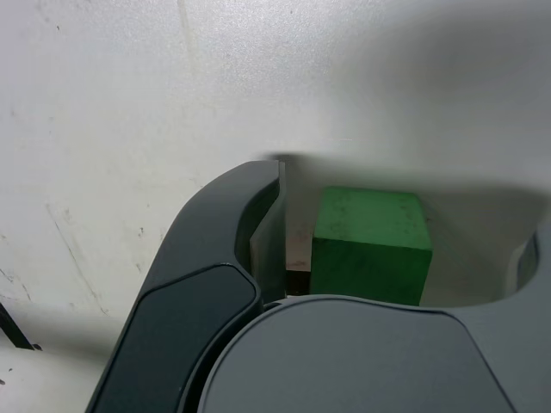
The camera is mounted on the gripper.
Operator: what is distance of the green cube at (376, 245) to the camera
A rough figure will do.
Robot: 4 inches
